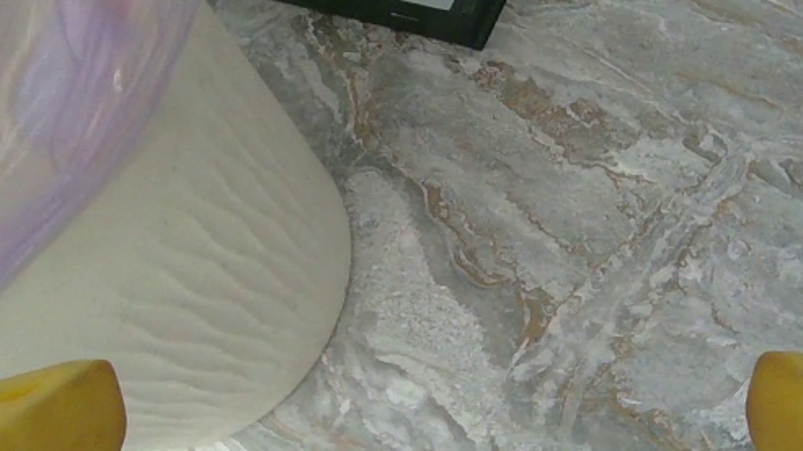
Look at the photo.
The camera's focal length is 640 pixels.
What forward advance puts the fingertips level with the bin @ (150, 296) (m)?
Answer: In the pointing direction, the distance still to close between the jaws and the bin @ (150, 296) is 0.137 metres.
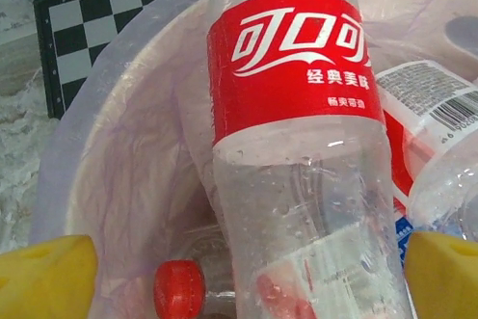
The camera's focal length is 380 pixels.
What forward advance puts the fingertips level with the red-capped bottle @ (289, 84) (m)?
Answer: In the pointing direction, the distance still to close between the jaws and the red-capped bottle @ (289, 84) is 0.039 metres.
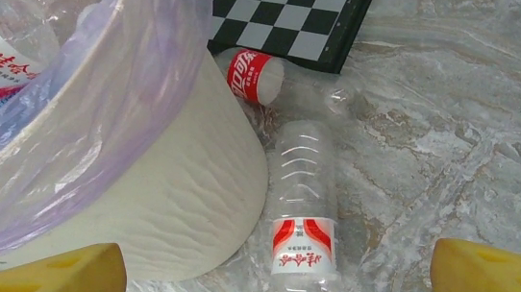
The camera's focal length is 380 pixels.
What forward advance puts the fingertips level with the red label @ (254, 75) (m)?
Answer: In the pointing direction, the distance still to close between the jaws and the red label @ (254, 75) is 0.357 metres.
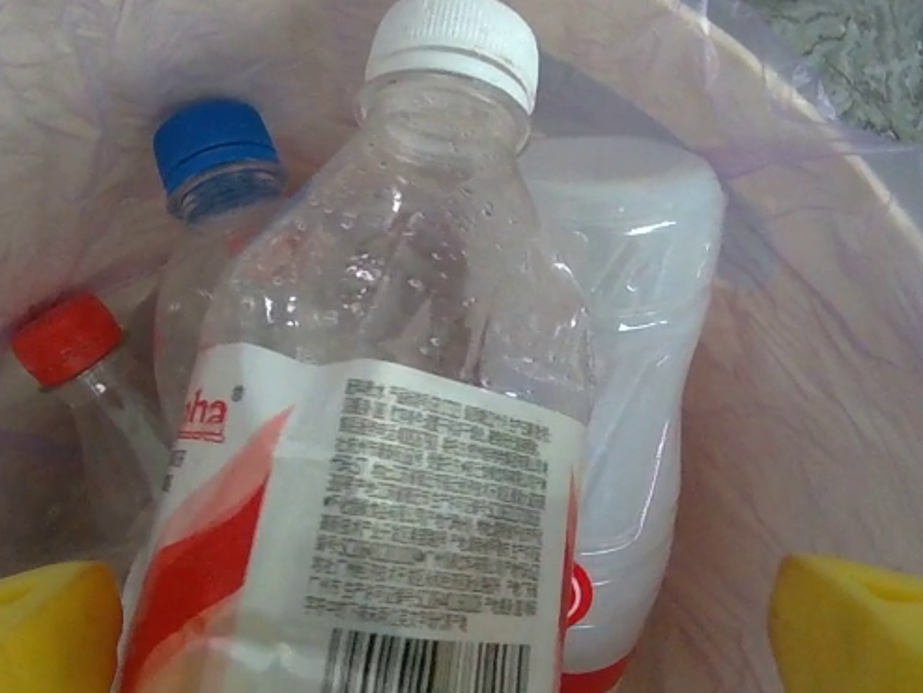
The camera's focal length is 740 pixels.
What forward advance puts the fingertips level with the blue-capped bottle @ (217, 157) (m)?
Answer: In the pointing direction, the distance still to close between the jaws and the blue-capped bottle @ (217, 157) is 0.111 metres.
